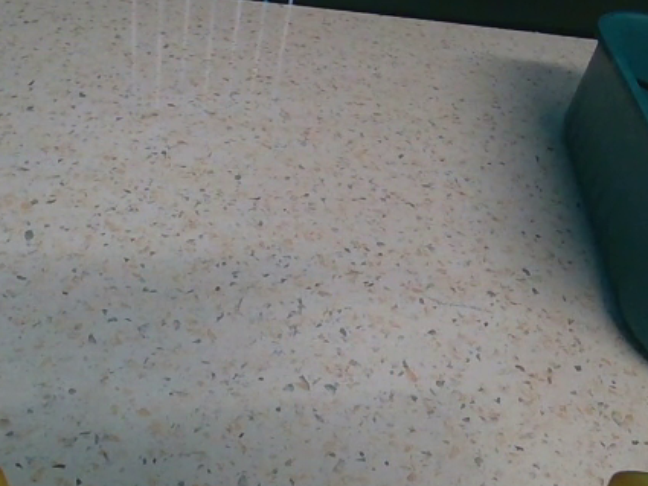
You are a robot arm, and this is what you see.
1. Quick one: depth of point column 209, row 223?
About 0.250 m.
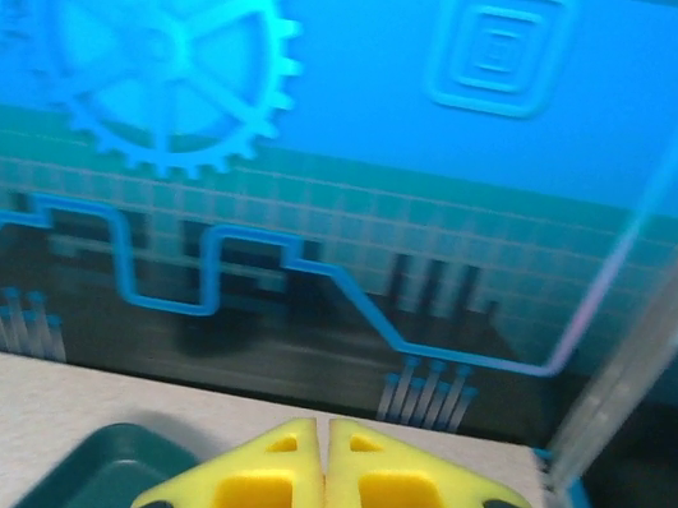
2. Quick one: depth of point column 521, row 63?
About 0.475 m.
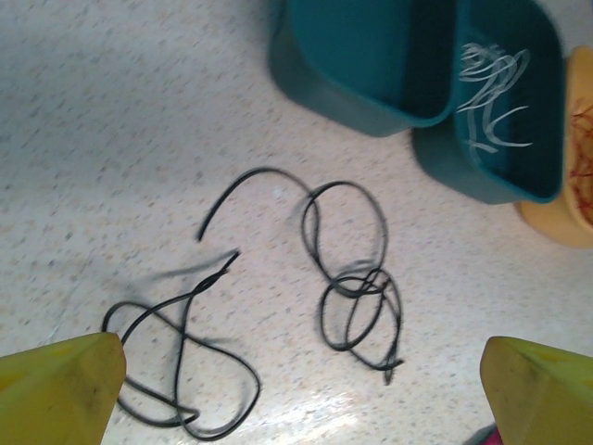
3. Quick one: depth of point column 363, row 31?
About 0.365 m.
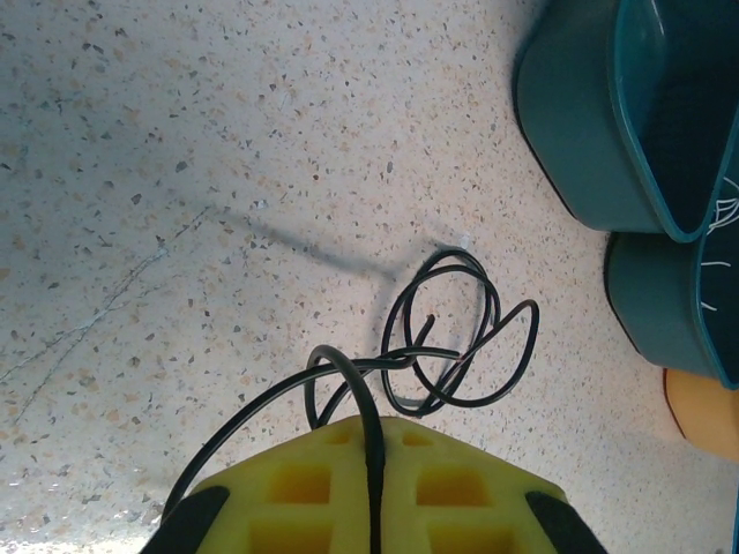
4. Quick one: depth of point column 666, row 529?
About 0.446 m.
